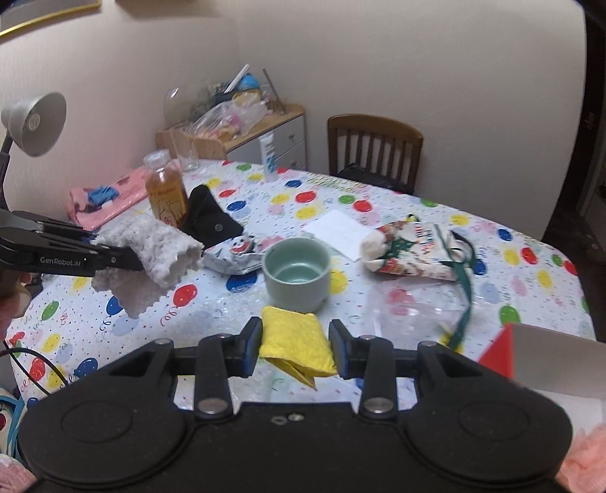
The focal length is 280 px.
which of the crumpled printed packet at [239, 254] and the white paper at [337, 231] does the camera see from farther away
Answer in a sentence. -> Between the crumpled printed packet at [239, 254] and the white paper at [337, 231], the more distant from the lens is the white paper.
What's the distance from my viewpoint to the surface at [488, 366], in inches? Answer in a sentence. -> From where the picture was taken, the surface at [488, 366] is about 8.8 in away.
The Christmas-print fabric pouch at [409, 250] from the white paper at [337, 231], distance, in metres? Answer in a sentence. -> The vector from the Christmas-print fabric pouch at [409, 250] to the white paper at [337, 231] has a length of 0.136 m.
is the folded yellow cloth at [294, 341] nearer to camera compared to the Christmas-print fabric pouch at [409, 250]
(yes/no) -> yes
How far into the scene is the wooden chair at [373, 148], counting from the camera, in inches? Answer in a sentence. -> From the viewpoint of this photo, the wooden chair at [373, 148] is 47.4 in away.
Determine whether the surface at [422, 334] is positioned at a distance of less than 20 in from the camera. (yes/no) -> yes
